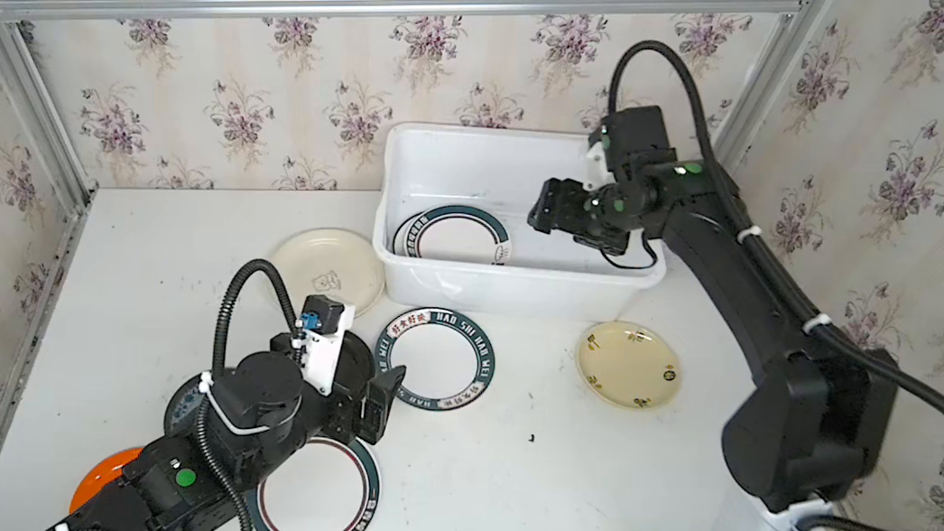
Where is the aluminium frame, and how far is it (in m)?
(797, 0), 0.988 m
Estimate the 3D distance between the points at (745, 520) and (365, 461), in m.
0.469
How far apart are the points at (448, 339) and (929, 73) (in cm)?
70.6
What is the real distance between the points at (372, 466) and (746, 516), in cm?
46.1
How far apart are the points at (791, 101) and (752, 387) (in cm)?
75.7
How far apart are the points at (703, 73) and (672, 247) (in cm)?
64.1
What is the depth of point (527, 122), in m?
1.202
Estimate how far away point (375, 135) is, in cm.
120.5
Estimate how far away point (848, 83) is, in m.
0.945
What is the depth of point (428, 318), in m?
1.041
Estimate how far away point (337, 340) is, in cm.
62.8
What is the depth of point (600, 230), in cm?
77.1
